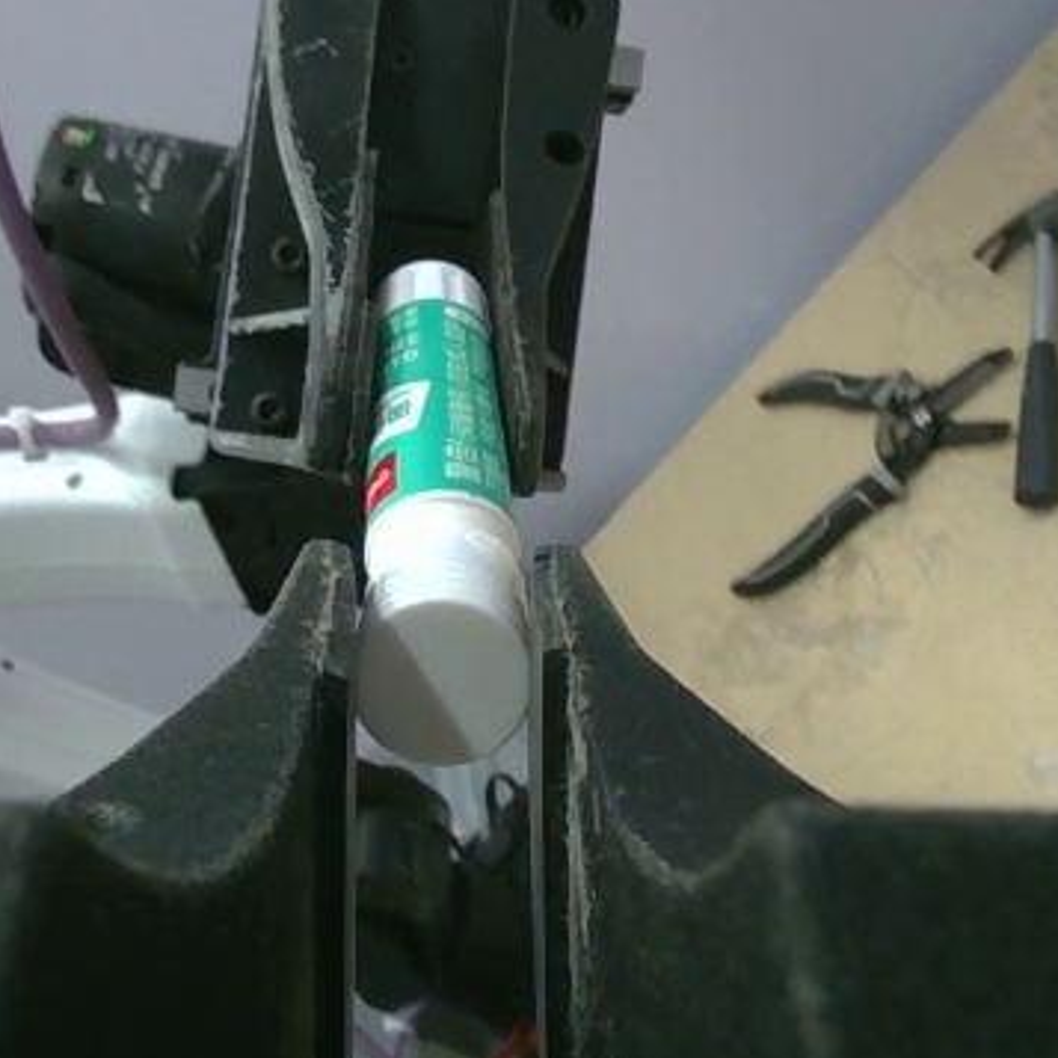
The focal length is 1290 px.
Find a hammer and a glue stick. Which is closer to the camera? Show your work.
Hammer: pixel (1056, 214), depth ≈ 59.3 cm
Glue stick: pixel (446, 591), depth ≈ 12.4 cm
Compare the depths: 12.4 < 59.3
Answer: glue stick
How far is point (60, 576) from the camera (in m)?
0.41
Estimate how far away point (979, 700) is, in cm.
50.7
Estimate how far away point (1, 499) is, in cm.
39.2
